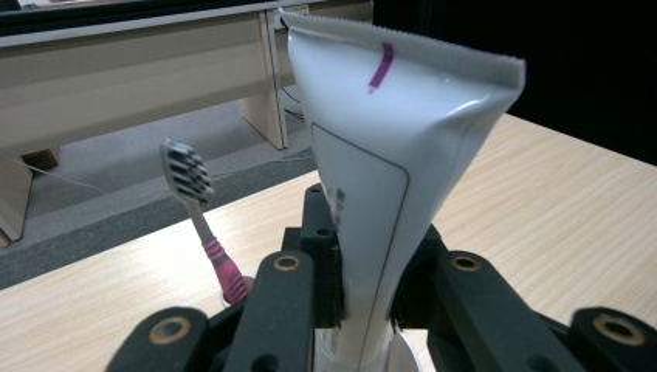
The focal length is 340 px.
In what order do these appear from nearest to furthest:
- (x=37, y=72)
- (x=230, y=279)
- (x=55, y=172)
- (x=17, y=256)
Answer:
(x=230, y=279) → (x=37, y=72) → (x=17, y=256) → (x=55, y=172)

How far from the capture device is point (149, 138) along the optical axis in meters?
1.941

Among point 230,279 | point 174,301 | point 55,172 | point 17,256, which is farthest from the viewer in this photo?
point 55,172

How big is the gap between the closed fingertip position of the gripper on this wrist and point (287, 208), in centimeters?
27.9

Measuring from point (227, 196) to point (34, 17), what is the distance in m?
0.889

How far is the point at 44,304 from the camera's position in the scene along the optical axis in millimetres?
295

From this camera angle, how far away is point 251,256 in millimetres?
328

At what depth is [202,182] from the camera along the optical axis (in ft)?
0.465

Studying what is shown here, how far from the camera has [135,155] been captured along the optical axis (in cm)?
178.3

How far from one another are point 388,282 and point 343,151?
30mm

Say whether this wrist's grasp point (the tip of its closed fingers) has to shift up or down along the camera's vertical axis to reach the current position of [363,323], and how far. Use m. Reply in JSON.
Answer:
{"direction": "down", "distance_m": 0.025}

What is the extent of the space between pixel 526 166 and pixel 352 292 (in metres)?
0.429

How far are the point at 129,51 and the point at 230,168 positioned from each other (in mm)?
641

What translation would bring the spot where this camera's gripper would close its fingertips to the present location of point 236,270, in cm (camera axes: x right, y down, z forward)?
(-5.7, 3.6, 5.9)

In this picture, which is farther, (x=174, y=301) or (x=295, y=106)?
(x=295, y=106)

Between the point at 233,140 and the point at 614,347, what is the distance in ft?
6.312

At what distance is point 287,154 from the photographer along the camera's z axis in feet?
5.650

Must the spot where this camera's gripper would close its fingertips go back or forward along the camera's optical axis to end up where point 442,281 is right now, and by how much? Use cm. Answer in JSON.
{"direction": "back", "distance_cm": 4.3}

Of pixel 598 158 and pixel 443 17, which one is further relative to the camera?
pixel 443 17

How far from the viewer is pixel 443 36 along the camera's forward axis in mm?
1225

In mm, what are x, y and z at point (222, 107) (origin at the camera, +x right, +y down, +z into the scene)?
(-707, -523, 2238)

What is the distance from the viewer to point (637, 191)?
1.225 ft

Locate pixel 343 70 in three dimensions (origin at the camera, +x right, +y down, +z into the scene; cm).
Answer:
(0.2, -1.9, 5.6)

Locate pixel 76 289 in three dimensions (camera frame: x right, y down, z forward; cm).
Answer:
(-23.3, 9.5, 30.8)

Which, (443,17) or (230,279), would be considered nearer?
(230,279)

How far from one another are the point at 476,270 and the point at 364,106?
4.3cm

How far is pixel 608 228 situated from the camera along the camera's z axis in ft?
1.088
